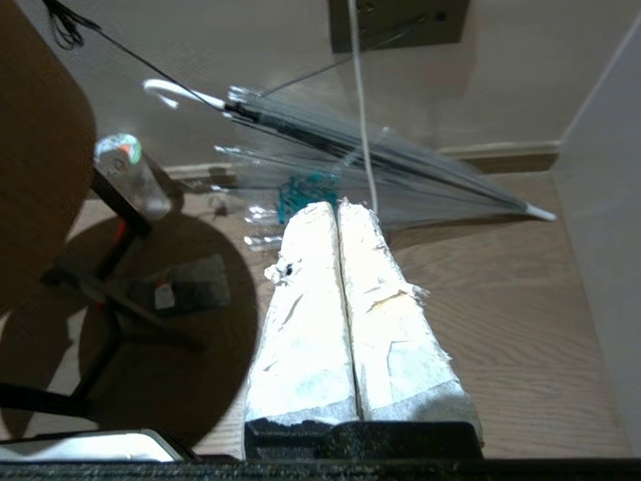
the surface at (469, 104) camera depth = 0.727 m
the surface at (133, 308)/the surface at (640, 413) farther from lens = The surface at (640, 413)
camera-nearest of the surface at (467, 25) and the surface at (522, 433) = The surface at (467, 25)
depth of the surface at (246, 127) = 0.652 m
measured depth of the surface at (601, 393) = 0.709 m
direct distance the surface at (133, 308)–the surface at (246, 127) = 0.312 m
